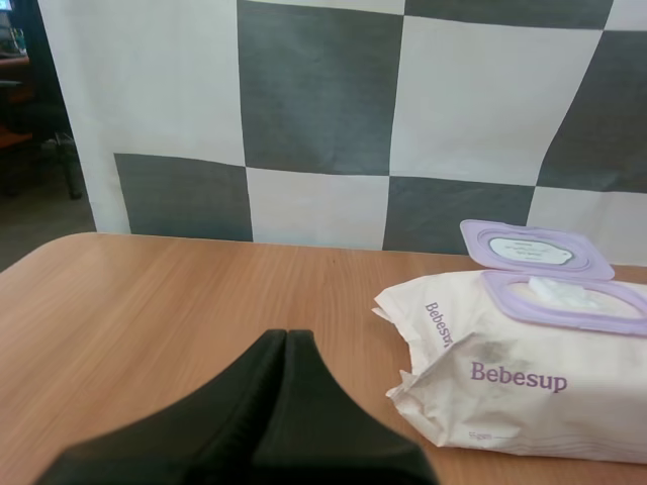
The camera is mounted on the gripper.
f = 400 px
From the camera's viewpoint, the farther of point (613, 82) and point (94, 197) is point (94, 197).
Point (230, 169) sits 42.6 cm from the camera.
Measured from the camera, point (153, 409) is 25.9 cm away.
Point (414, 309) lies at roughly 28.8 cm from the camera.
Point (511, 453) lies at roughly 23.1 cm from the camera.
